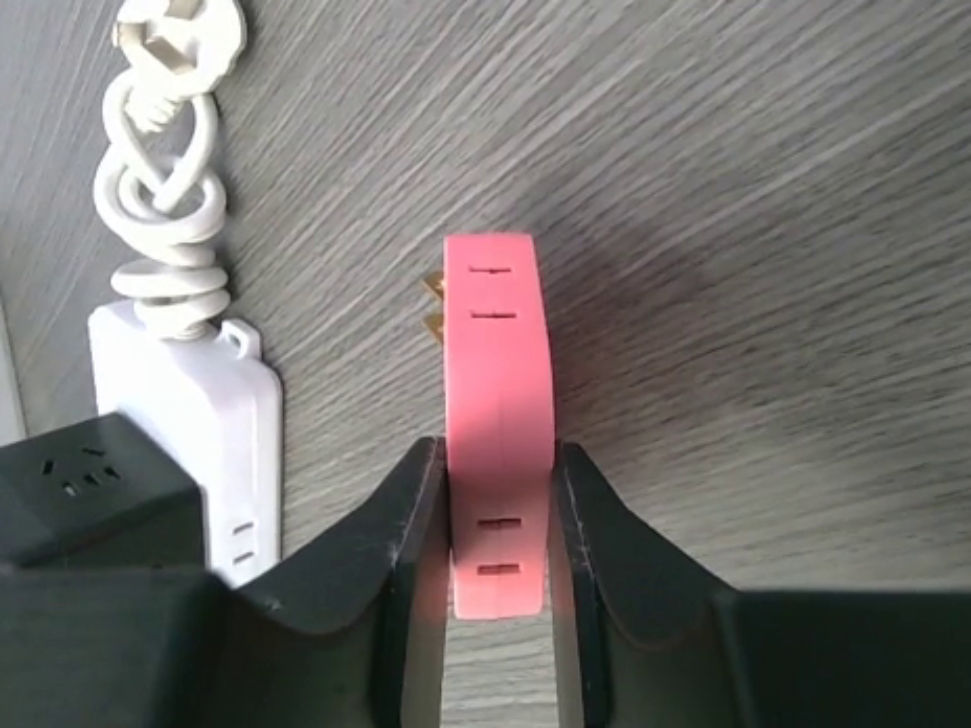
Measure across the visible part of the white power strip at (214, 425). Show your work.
Actual size ≈ 8.7 cm
Edge pixels: (127, 301), (279, 516)
Apparent size = √((279 - 127)² + (516 - 301)²) = 263 px
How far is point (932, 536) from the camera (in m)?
0.134
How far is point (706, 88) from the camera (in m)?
0.141
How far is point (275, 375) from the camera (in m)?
0.259
